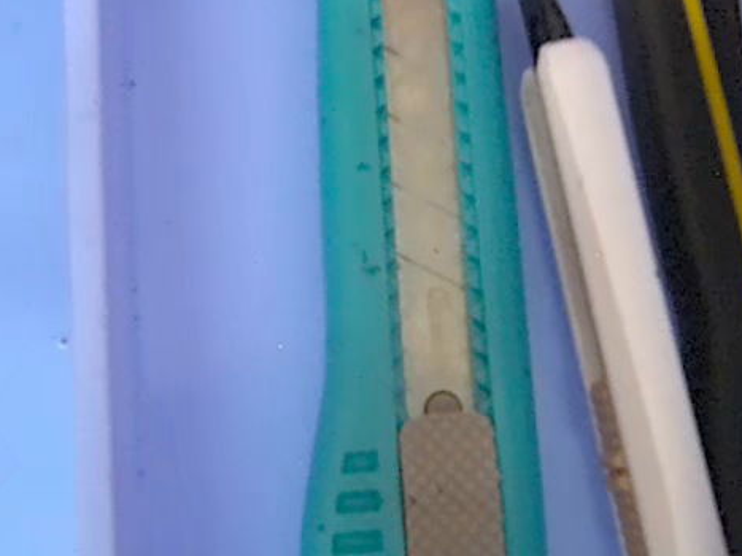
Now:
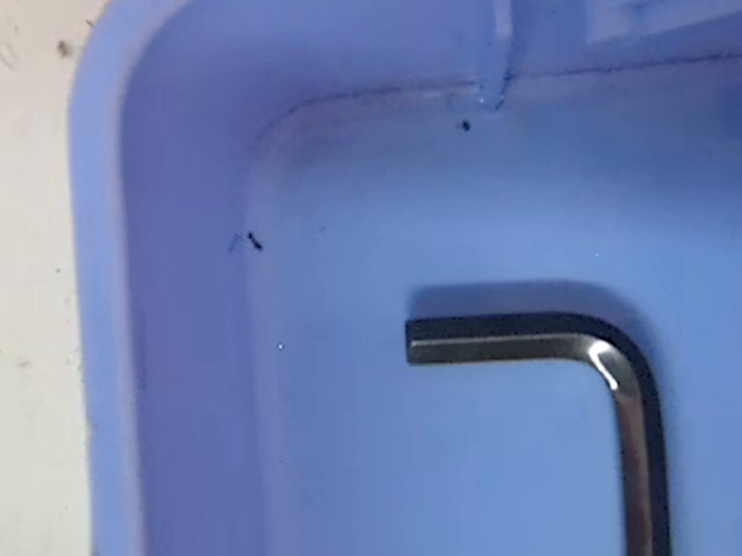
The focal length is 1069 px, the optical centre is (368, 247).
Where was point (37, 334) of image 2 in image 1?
out of view
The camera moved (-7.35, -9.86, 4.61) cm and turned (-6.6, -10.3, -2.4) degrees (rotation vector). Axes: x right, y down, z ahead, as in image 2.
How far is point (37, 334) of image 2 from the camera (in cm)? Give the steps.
Match in image 1: out of view, so can't triangulate
Depth by eye ≈ 21.0 cm
